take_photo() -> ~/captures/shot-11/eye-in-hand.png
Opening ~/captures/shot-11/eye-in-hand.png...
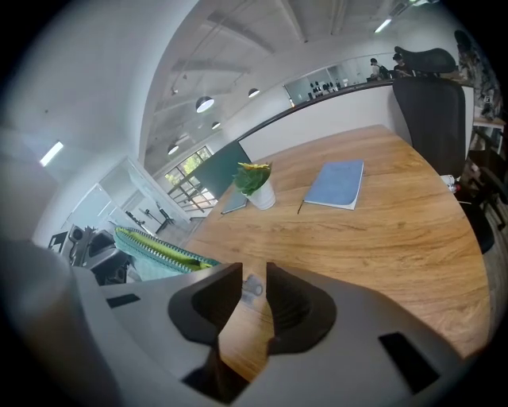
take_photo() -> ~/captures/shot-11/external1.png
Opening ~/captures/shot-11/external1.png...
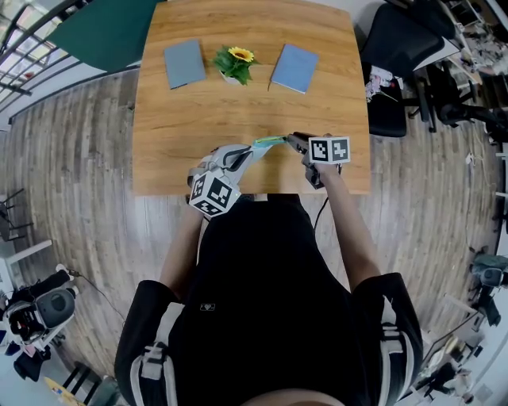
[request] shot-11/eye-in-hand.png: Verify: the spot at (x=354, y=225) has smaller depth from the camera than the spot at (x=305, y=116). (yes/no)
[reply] Yes.
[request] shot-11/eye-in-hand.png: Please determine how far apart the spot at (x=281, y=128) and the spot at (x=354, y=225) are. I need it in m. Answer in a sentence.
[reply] distance from the spot at (x=281, y=128) to the spot at (x=354, y=225) is roughly 0.719 metres
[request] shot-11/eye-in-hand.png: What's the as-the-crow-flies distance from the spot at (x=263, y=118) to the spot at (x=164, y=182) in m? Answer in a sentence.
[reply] As the crow flies, the spot at (x=263, y=118) to the spot at (x=164, y=182) is 4.885 metres.
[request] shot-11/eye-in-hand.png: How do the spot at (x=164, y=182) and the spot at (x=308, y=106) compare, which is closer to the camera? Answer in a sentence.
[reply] Comparing how far the spot at (x=164, y=182) and the spot at (x=308, y=106) are from the camera, the nearer is the spot at (x=308, y=106).
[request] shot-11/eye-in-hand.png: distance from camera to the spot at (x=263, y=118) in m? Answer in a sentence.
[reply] Along the camera's viewing axis, the spot at (x=263, y=118) is 4.658 metres out.
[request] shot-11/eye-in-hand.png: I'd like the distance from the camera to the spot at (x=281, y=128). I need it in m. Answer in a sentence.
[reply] The spot at (x=281, y=128) lies at roughly 0.689 metres from the camera.
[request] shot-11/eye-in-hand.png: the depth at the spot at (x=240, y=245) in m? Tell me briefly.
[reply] The spot at (x=240, y=245) sits 0.373 metres from the camera.
